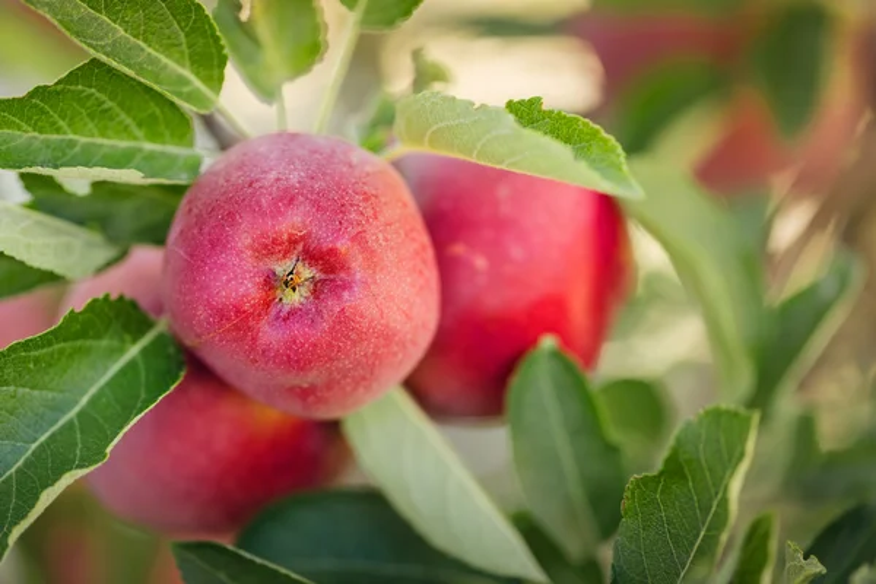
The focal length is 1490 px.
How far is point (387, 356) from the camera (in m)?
0.381
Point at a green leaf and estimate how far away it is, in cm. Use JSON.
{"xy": [707, 266], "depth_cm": 48.0}
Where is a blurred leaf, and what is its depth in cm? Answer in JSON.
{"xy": [517, 139], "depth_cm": 34.9}
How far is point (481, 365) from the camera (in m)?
0.456
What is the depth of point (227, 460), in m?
0.453
